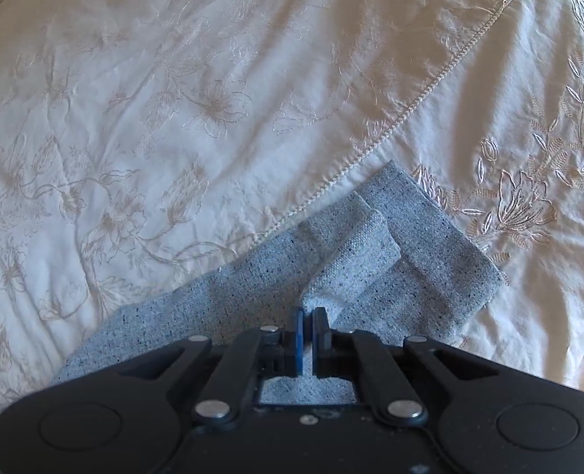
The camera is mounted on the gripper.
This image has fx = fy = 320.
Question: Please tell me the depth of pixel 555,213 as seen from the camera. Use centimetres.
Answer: About 21.6 cm.

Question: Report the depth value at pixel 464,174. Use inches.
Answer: Its depth is about 10.0 in.

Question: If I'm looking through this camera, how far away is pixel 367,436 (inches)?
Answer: About 2.0 in.

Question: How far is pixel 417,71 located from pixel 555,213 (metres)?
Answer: About 0.186 m.

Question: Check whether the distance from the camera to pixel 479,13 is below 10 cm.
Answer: No

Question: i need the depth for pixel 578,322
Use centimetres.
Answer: Estimated at 19.4 cm.

